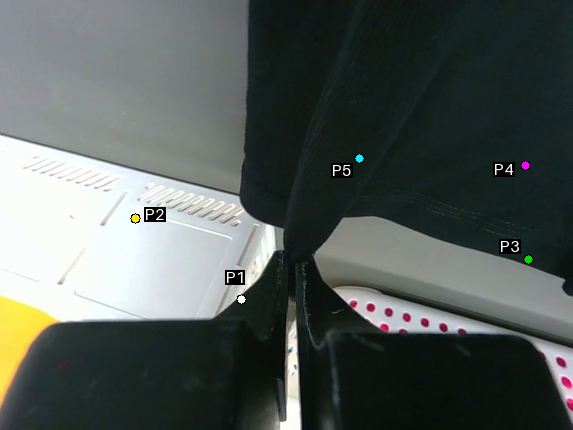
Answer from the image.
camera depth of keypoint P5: 5 inches
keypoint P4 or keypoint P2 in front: keypoint P4
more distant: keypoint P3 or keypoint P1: keypoint P3
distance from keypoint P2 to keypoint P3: 8 inches
